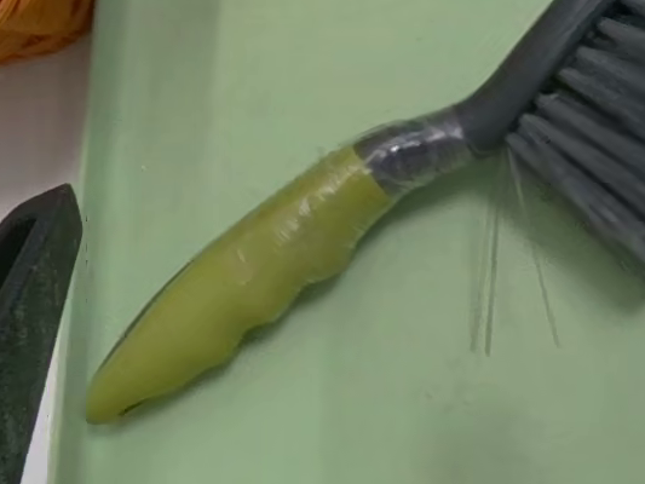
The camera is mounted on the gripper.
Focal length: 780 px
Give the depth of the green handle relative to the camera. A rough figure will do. Approx. 9 in.
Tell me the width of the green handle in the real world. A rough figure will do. Approx. 1 in.
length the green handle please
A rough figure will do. Approx. 4 in.
